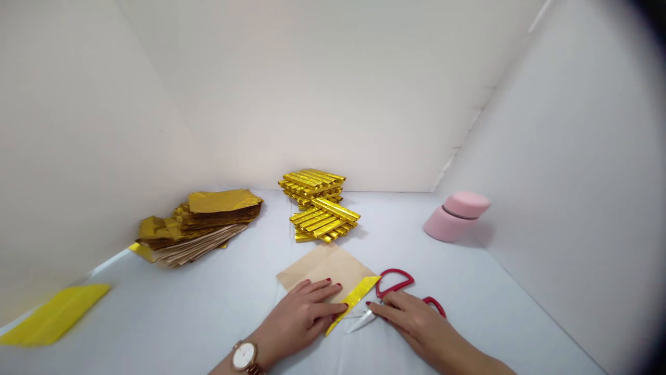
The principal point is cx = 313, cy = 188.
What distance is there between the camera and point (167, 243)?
1.115ft

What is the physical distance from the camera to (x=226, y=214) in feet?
1.445

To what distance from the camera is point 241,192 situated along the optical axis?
57.1 cm

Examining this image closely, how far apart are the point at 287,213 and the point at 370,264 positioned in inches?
10.98

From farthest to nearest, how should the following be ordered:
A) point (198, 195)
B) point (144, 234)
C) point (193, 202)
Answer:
point (198, 195), point (193, 202), point (144, 234)

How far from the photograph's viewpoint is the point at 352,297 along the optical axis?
29.0cm

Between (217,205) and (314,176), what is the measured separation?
0.955 feet

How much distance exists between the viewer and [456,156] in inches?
19.62

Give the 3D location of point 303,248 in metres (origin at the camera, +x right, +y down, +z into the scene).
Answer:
(-0.025, 0.195, 0.394)

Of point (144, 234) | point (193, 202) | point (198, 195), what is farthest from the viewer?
point (198, 195)

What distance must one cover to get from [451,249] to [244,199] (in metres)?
0.573

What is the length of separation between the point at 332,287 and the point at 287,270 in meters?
0.095

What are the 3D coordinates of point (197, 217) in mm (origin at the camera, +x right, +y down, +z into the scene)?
(-302, 104, 421)

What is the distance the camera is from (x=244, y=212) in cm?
47.0

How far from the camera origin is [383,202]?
0.543 m

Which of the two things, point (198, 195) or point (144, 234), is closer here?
point (144, 234)

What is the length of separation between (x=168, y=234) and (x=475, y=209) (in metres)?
0.676

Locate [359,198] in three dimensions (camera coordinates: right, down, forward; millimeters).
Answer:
(162, 48, 569)

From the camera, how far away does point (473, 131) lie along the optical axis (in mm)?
435

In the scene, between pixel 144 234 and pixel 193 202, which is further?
pixel 193 202

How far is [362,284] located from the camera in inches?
12.02

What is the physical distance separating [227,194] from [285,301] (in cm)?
41.5
